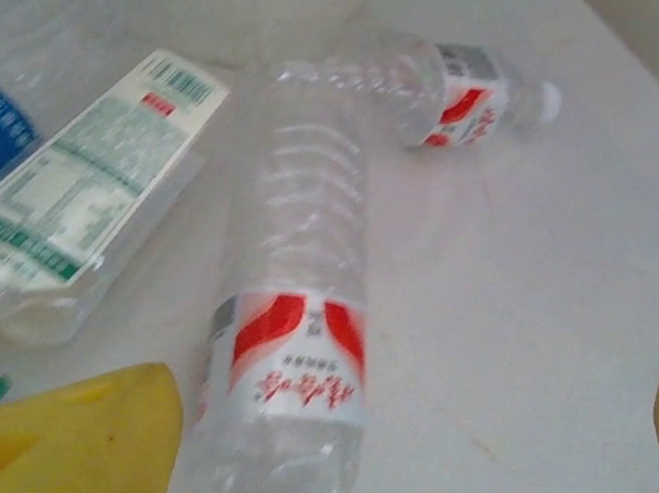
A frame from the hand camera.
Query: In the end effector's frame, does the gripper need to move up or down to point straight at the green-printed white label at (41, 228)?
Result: down
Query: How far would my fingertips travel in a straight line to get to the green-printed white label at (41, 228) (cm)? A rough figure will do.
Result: 17
